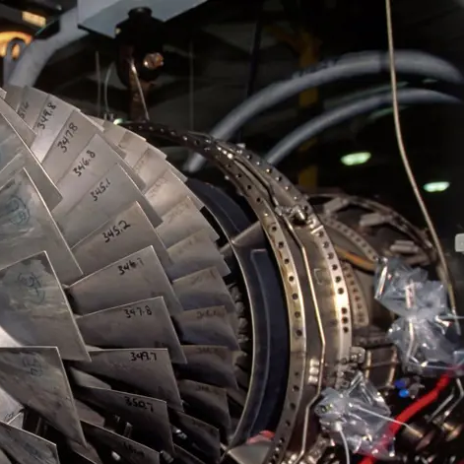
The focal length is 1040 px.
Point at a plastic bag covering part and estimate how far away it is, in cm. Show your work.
Pixel: (418, 317)
Edges: (389, 258), (443, 369)
Size in the image = √((443 - 389)² + (369 - 258)²) = 123 px
Physical size ≈ 19.4 cm
Depth = focal length × physical size / size in the image = 1040 × 19.4 / 123 = 164.0 cm
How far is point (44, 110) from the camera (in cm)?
152.6
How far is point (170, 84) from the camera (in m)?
2.35
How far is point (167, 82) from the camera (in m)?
2.33
